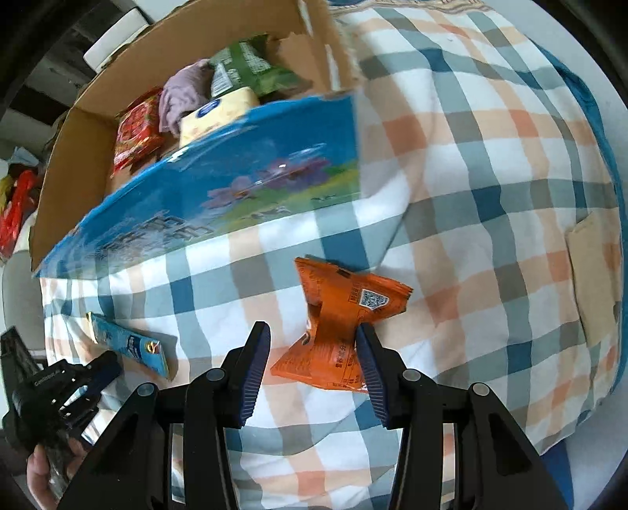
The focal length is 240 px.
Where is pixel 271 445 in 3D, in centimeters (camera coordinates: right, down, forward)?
(-3.1, 14.8, 16.1)

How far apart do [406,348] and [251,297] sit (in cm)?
11.3

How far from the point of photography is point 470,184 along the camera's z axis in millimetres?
144

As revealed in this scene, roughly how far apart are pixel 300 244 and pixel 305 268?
26 millimetres

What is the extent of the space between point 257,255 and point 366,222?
0.254 feet

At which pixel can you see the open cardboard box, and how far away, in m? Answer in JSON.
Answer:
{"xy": [197, 188], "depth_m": 0.091}

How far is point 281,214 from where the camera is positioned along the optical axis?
15.5 centimetres

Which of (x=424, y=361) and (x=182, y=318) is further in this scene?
(x=182, y=318)

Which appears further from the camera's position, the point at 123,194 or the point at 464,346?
the point at 464,346

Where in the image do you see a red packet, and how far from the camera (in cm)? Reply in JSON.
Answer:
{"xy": [134, 134], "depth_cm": 18.0}

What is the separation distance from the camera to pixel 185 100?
157mm

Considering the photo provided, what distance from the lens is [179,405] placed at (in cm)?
6.6

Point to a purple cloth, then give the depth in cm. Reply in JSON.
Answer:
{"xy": [179, 94], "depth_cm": 15.7}

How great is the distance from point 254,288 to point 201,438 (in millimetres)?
125

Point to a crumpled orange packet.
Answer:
(338, 326)

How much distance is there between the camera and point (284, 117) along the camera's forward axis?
6.1 cm

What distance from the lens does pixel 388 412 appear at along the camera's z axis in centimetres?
6.4

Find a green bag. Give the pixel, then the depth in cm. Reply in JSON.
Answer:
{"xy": [251, 66], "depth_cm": 14.0}

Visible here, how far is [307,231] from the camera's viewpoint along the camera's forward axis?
16.2 cm

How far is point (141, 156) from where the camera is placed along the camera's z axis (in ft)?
0.622

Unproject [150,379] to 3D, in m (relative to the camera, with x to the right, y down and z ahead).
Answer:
(-0.158, 0.112, 0.187)

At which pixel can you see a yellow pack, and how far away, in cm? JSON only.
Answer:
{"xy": [216, 113], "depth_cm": 13.0}
